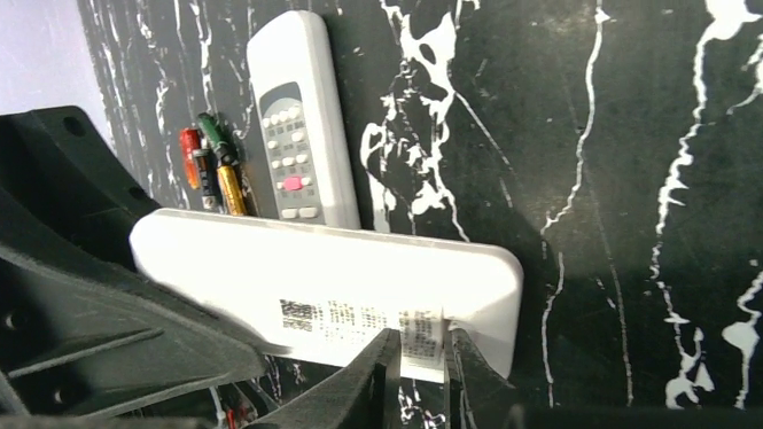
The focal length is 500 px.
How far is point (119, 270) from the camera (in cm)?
16.1
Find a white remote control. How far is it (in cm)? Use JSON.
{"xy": [290, 56], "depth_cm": 20.3}
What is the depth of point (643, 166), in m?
0.121
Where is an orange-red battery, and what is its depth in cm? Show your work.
Position in the image: (188, 134)
Edge pixels: (189, 129), (189, 185)
Apparent size = 185 − 129 = 56 px
Real size ≈ 4.1 cm
Depth = focal length × real size ÷ apparent size = 500 × 4.1 ÷ 56 = 36.6 cm
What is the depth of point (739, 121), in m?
0.103
